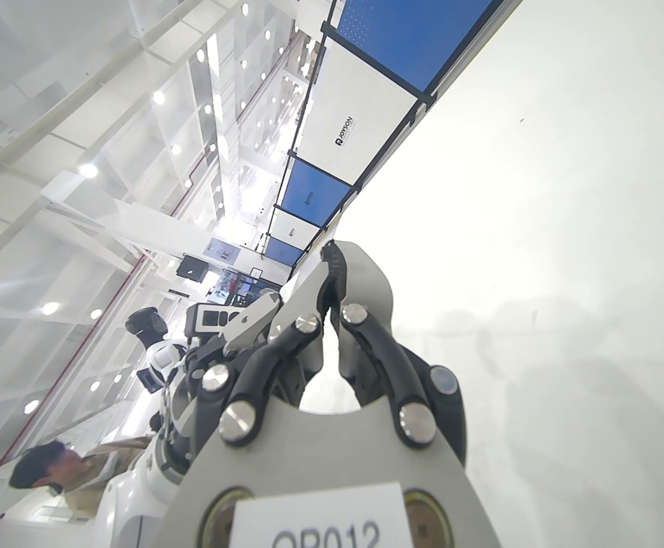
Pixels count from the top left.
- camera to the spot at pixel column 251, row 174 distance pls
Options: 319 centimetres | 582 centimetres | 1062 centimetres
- 582 centimetres
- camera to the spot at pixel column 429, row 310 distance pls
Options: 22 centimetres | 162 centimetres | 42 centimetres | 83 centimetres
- 22 centimetres
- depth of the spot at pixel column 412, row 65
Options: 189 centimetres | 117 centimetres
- 189 centimetres
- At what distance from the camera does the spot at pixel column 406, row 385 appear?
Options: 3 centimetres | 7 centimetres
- 7 centimetres
